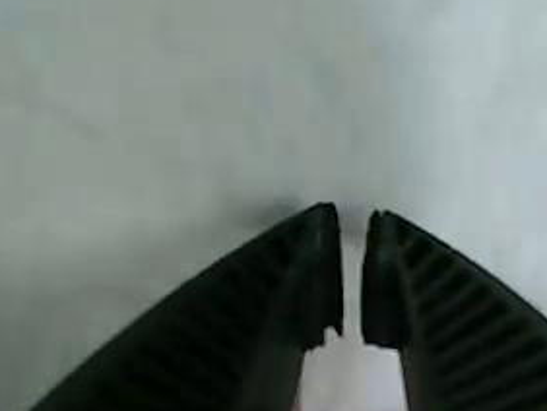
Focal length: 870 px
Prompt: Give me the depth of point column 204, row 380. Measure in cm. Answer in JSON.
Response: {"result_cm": 10.0}

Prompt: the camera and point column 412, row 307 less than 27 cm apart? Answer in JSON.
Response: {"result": true}

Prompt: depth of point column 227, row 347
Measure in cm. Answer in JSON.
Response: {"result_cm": 10.5}

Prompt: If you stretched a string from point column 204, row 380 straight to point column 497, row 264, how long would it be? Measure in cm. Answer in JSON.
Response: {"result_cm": 6.0}

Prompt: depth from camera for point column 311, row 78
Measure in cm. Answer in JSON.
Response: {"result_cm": 13.4}

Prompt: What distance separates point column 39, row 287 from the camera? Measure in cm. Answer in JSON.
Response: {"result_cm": 14.9}

